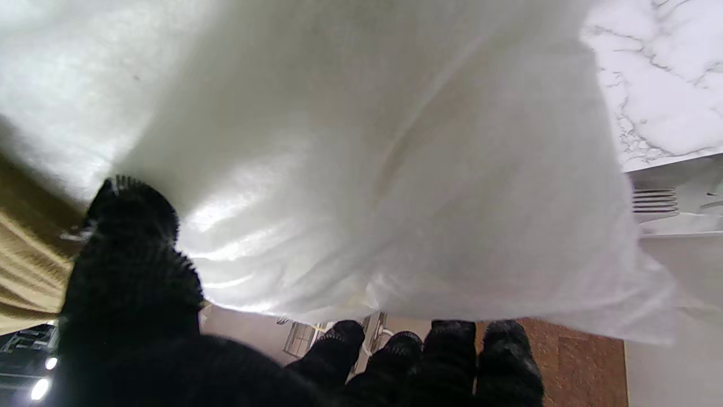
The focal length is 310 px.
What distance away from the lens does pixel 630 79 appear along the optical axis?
0.243 metres

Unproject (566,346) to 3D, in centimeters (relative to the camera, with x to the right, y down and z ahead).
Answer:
(23.6, 14.5, 34.1)

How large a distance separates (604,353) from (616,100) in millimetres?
250

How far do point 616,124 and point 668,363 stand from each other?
0.229 m

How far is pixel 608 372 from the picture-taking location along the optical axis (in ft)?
1.013

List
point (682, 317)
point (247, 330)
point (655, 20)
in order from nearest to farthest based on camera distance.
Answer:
point (655, 20)
point (682, 317)
point (247, 330)

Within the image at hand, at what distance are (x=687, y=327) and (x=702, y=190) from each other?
0.149 metres

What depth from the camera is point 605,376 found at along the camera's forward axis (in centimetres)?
30.9

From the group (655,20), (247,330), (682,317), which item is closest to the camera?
(655,20)

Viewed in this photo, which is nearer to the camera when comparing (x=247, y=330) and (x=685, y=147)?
(x=685, y=147)

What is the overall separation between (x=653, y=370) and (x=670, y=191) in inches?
7.67

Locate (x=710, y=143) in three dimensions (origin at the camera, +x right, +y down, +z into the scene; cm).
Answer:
(33.3, -6.8, 28.2)

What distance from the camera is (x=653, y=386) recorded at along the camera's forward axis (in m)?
0.283

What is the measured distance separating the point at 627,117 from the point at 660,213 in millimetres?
141

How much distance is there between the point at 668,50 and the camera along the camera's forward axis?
0.712ft

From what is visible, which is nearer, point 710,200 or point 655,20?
point 655,20

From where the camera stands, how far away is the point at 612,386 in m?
0.302

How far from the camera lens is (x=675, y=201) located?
33.4 cm

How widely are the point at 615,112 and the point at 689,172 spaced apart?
148mm

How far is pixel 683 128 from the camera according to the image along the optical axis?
0.273m

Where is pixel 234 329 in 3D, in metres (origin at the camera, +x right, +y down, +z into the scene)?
(-0.327, 0.307, 0.834)

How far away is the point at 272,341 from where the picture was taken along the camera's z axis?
71.9 centimetres
